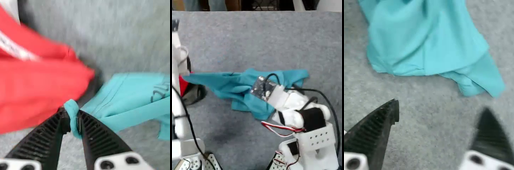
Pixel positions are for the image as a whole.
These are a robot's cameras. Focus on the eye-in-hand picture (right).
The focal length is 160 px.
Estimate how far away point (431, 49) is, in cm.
22.7
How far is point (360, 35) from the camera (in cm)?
20.6
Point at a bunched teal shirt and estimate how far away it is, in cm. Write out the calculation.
Location: (428, 39)
Edges: (367, 48), (488, 48)
Apparent size = 488 - 367 = 121 px
Physical size ≈ 17.4 cm
Depth = focal length * physical size / apparent size = 160 * 17.4 / 121 = 23.0 cm
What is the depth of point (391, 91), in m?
0.23
